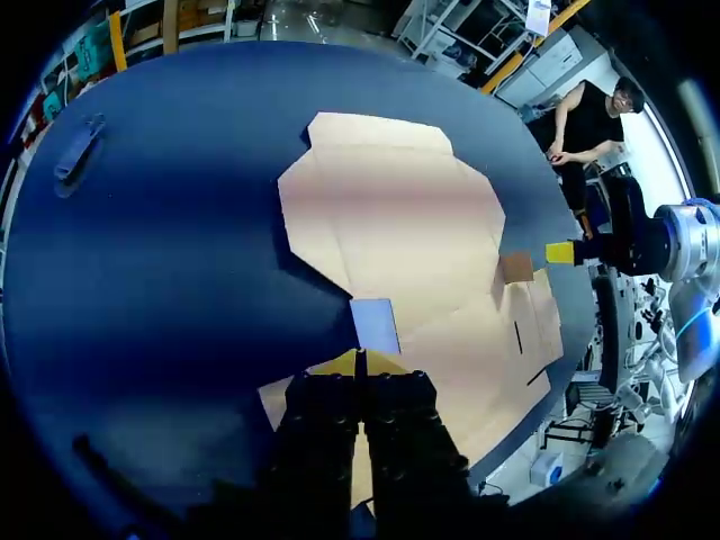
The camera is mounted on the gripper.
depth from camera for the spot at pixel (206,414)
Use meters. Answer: Approx. 0.112 meters.
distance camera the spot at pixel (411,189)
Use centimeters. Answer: Approx. 22.3 centimeters.
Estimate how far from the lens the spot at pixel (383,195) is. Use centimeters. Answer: Approx. 20.8 centimeters.
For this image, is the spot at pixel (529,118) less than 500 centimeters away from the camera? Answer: Yes.
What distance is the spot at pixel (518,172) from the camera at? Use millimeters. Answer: Approx. 347 millimeters.
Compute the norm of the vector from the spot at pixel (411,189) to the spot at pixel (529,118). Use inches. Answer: Approx. 143.3 inches.
